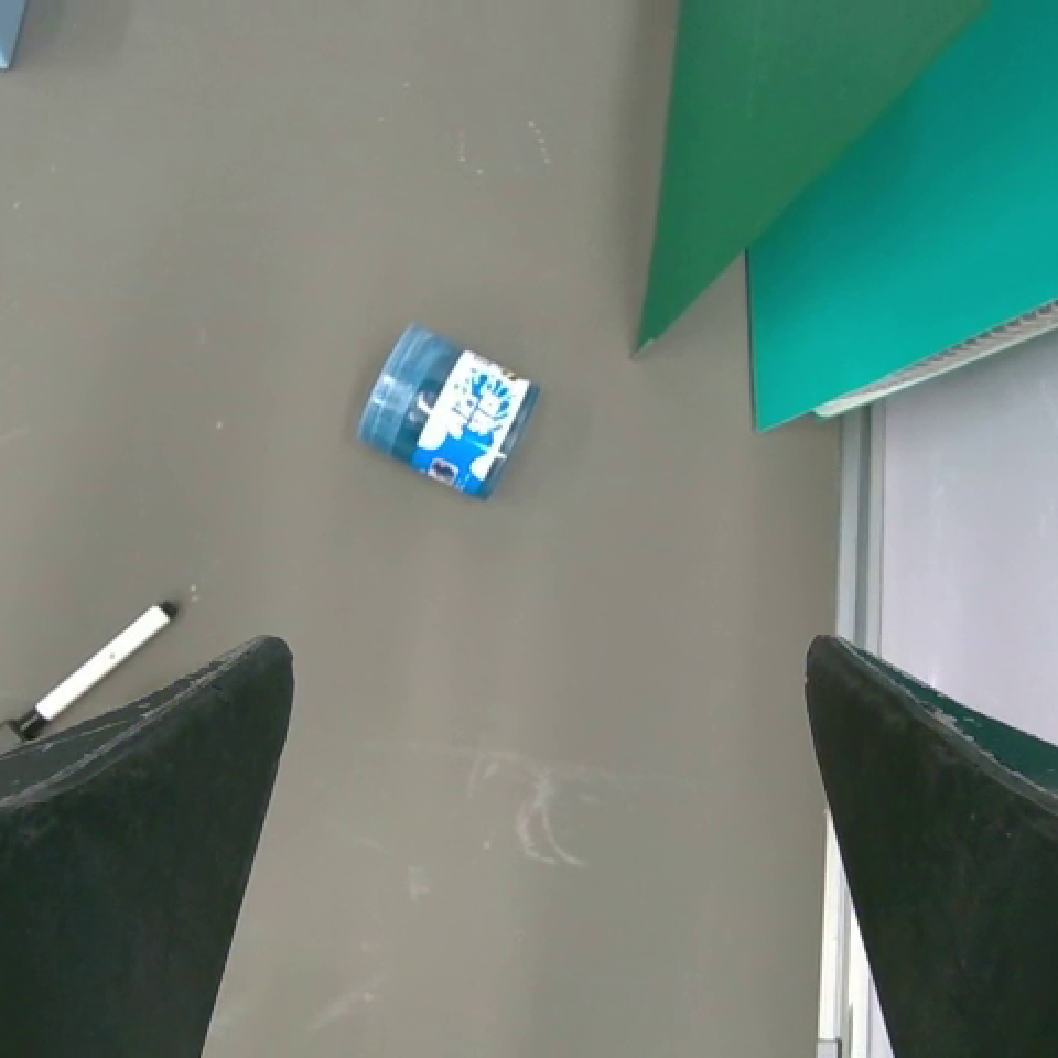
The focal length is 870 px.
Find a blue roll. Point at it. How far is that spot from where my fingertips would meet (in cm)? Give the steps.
Where the fingertips would meet: pixel (546, 654), depth: about 14.9 cm
Blue roll: pixel (448, 413), depth: about 40.5 cm
Ahead = object depth - fingertip depth = 40.5 - 14.9 = 25.6 cm
Right of the fingertips: about -5.2 cm
Down from the fingertips: about -7.8 cm
Distance = sqrt(ahead^2 + right^2 + down^2) = sqrt(25.6^2 + (-5.2)^2 + (-7.8)^2) = 27.3 cm
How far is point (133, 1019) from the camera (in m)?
0.094
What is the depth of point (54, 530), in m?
0.407
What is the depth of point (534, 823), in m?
0.434
